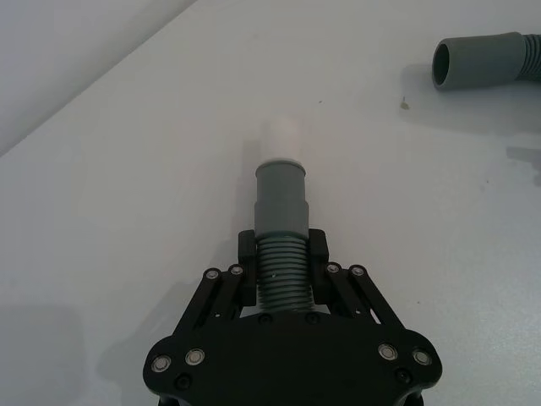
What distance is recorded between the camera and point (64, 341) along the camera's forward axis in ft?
0.488

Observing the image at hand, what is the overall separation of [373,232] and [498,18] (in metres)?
0.191

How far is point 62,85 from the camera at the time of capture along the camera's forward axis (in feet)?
0.731

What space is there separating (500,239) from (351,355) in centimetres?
12.3

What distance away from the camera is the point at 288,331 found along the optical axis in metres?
0.101

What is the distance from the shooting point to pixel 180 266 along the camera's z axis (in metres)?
0.164

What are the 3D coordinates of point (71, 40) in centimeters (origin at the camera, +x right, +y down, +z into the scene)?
(-13.1, -10.8, 21.8)

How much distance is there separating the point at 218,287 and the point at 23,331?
9.4cm

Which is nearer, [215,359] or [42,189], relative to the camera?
[215,359]

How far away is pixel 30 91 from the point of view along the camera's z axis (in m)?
0.212

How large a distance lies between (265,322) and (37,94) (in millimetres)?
215

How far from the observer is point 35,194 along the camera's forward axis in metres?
0.182

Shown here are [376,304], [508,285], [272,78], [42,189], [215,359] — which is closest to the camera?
[215,359]

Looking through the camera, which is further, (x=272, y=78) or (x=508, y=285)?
(x=272, y=78)

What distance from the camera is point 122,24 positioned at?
0.235m

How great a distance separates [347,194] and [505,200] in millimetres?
85

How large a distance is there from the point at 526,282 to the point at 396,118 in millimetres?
109

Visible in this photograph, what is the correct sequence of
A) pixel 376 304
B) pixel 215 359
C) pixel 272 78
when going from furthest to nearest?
pixel 272 78
pixel 376 304
pixel 215 359

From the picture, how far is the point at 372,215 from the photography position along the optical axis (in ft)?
0.574

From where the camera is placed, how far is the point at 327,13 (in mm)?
240

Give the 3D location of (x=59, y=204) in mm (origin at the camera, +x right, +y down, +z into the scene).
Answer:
(-114, 0, 179)

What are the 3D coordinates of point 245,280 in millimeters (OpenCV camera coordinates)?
(-10, 33, 143)

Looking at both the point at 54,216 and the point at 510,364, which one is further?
the point at 54,216
